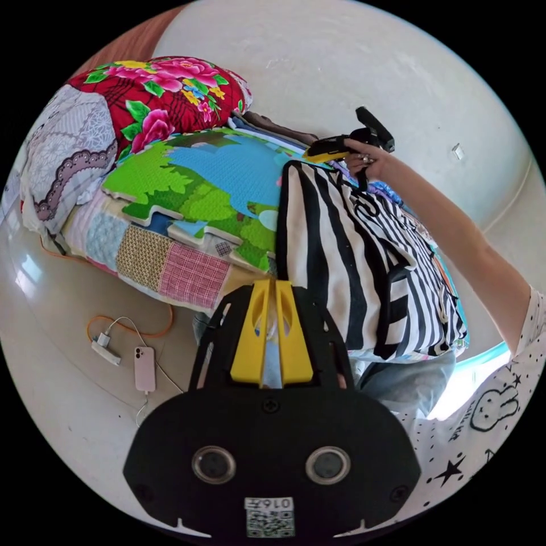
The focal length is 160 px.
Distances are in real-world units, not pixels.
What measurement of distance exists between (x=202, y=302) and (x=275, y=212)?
0.20m

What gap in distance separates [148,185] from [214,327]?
0.29 metres

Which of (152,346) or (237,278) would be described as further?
(152,346)

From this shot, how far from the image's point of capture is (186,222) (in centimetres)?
19.6

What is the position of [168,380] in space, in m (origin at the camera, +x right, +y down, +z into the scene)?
(-0.530, 0.504, 0.591)

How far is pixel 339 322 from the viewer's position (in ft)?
0.77

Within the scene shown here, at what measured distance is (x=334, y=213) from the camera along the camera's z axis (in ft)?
1.16

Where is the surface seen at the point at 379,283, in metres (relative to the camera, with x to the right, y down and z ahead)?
(0.216, 0.010, 0.291)

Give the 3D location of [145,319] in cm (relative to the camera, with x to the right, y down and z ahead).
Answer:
(-70.9, 22.2, 69.4)

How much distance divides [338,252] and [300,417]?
28.4 cm

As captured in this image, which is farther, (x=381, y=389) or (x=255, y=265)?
(x=381, y=389)

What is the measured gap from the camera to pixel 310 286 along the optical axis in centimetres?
23.0

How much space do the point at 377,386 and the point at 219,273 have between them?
0.77m

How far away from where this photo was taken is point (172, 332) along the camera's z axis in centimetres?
73.2

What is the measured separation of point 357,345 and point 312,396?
0.26m

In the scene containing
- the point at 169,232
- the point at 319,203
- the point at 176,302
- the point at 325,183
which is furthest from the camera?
the point at 325,183

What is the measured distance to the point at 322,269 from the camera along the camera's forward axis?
25.0 centimetres

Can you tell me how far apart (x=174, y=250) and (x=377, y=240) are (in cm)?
46.2

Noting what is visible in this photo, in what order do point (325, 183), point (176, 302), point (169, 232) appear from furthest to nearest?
point (325, 183)
point (176, 302)
point (169, 232)

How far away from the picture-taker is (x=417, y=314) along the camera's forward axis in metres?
0.30

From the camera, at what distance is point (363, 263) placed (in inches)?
11.83

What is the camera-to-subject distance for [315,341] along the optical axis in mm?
74

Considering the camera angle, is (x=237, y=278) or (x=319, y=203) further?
(x=319, y=203)
